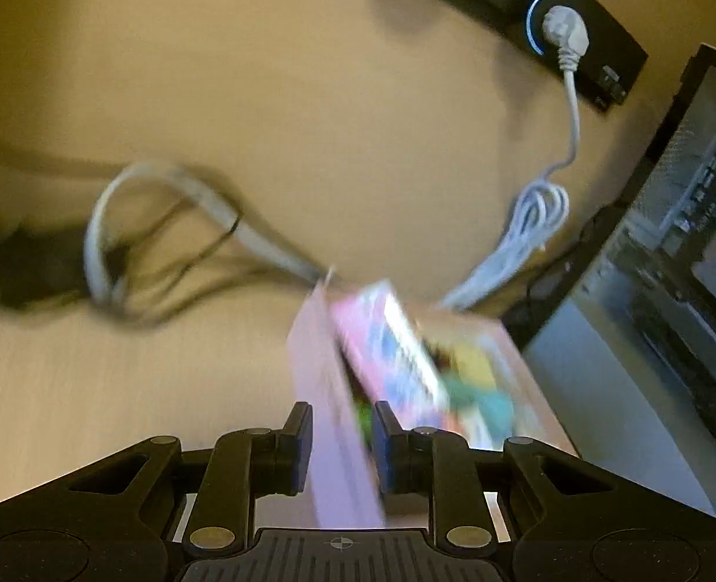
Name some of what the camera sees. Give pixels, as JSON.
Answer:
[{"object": "white cable", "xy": [537, 224]}]

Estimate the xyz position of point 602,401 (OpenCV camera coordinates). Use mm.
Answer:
(228, 99, 349)

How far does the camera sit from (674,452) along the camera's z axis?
10.74 inches

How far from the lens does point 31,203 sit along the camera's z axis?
276 mm

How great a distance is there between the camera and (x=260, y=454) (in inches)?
3.55

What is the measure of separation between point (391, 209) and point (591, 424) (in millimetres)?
277

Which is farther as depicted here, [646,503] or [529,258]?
[529,258]

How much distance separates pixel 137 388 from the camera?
9.96 inches

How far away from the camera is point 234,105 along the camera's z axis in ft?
0.969

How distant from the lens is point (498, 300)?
484mm

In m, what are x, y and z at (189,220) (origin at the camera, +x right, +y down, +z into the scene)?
(-0.139, -0.059, 0.340)

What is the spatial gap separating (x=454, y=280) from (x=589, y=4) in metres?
0.326

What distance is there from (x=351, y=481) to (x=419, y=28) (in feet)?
1.055

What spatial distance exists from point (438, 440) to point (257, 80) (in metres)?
0.287

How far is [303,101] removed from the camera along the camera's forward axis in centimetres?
31.0

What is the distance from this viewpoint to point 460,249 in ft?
1.468

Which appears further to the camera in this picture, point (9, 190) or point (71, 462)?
point (9, 190)

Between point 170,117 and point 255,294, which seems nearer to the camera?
point 170,117
